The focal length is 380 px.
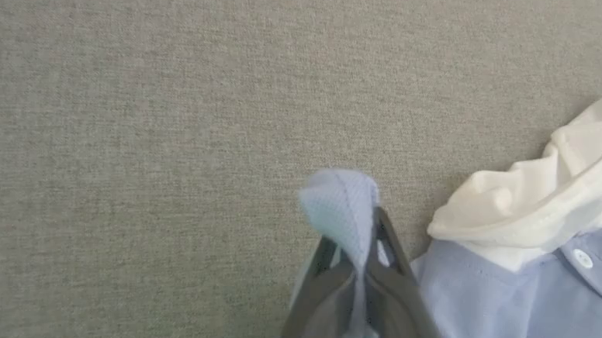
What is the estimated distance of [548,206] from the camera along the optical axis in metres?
0.151

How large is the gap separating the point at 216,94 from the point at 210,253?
0.069 m

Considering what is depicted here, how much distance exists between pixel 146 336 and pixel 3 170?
3.13 inches

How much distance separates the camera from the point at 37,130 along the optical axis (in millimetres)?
153

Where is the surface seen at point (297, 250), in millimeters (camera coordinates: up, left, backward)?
(-35, 1, -163)

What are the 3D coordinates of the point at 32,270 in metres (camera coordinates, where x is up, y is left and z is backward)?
(-0.036, 0.095, -0.140)

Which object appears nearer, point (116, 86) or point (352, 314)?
point (352, 314)

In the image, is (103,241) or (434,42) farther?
(434,42)

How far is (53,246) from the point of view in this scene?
5.65 inches

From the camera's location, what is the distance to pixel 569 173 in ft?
0.619

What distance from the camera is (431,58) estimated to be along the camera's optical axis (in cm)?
21.2

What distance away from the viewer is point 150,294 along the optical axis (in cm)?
14.6

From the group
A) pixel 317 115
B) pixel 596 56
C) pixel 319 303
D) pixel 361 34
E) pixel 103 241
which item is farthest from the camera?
pixel 596 56

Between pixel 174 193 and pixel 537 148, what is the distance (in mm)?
202

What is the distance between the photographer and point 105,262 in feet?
0.479

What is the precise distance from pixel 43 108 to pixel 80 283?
0.069 m

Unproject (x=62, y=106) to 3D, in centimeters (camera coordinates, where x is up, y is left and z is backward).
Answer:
(2.4, 9.2, -15.8)

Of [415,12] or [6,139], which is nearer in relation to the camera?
[6,139]

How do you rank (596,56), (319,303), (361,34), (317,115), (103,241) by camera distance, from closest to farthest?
(319,303), (103,241), (317,115), (361,34), (596,56)

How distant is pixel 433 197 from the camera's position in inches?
7.33

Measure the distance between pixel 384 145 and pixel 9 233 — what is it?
0.156m

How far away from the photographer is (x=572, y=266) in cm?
17.0
